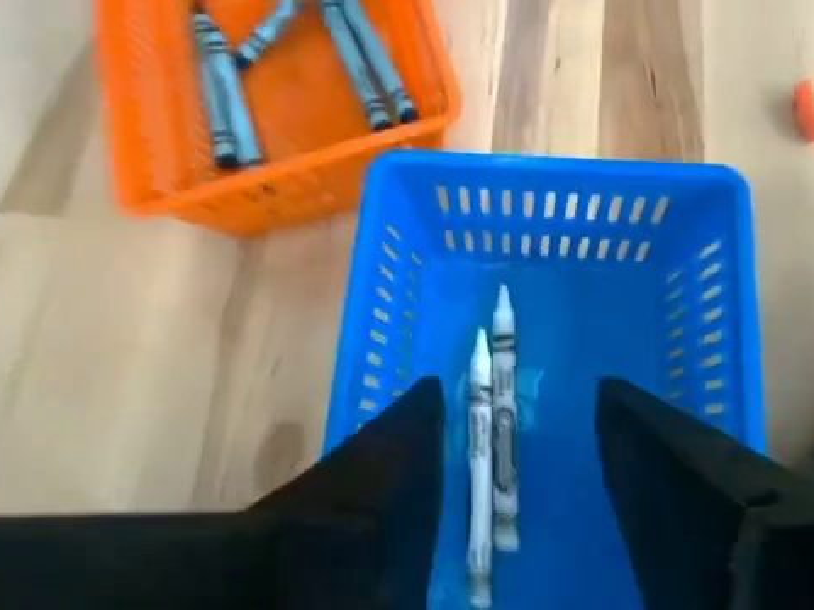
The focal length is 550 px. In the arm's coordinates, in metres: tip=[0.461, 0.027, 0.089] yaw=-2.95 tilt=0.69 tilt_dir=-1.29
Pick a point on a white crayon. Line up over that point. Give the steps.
White crayon: at (506, 414)
Going straight down, the gripper lands at: (525, 438)
Gap right in the picture ≈ -0.007 m
Gap up in the picture ≈ 0.008 m
Picture right, in the arm's axes = (cos(yaw), sin(yaw)) = (cos(-2.95), sin(-2.95)) = (-0.982, -0.190)
Picture up, in the arm's axes = (-sin(yaw), cos(yaw)) = (0.190, -0.982)
Move = gap right * picture right + gap up * picture up = -0.007 * (-0.982, -0.190) + 0.008 * (0.190, -0.982) = (0.008, -0.007) m
Goal = tip + move = (0.461, 0.027) + (0.008, -0.007) = (0.469, 0.020) m
Length of the move = sqrt(0.008^2 + (-0.007)^2) = 0.011 m
Already lined up (within 0.02 m)? 0.011 < 0.02, so yes
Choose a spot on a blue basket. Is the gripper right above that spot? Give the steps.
Blue basket: at (611, 239)
Going straight down, the gripper lands at: (525, 438)
Gap right in the picture ≈ 0.033 m
Gap up in the picture ≈ 0.068 m
Picture right, in the arm's axes = (cos(yaw), sin(yaw)) = (cos(-2.95), sin(-2.95)) = (-0.982, -0.190)
Picture up, in the arm's axes = (-sin(yaw), cos(yaw)) = (0.190, -0.982)
Move = gap right * picture right + gap up * picture up = 0.033 * (-0.982, -0.190) + 0.068 * (0.190, -0.982) = (-0.019, -0.073) m
Goal = tip + move = (0.461, 0.027) + (-0.019, -0.073) = (0.442, -0.046) m
Length of the move = sqrt((-0.019)^2 + (-0.073)^2) = 0.075 m
Lined up (within 0.02 m)? 0.075 >= 0.02, so no
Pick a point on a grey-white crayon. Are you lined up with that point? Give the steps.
Grey-white crayon: at (336, 24)
Going straight down, the gripper lands at: (525, 438)
Gap right in the picture ≈ -0.077 m
Gap up in the picture ≈ 0.175 m
Picture right, in the arm's axes = (cos(yaw), sin(yaw)) = (cos(-2.95), sin(-2.95)) = (-0.982, -0.190)
Picture up, in the arm's axes = (-sin(yaw), cos(yaw)) = (0.190, -0.982)
Move = gap right * picture right + gap up * picture up = -0.077 * (-0.982, -0.190) + 0.175 * (0.190, -0.982) = (0.109, -0.157) m
Goal = tip + move = (0.461, 0.027) + (0.109, -0.157) = (0.570, -0.130) m
Length of the move = sqrt(0.109^2 + (-0.157)^2) = 0.191 m
Lined up (within 0.02 m)? 0.191 >= 0.02, so no
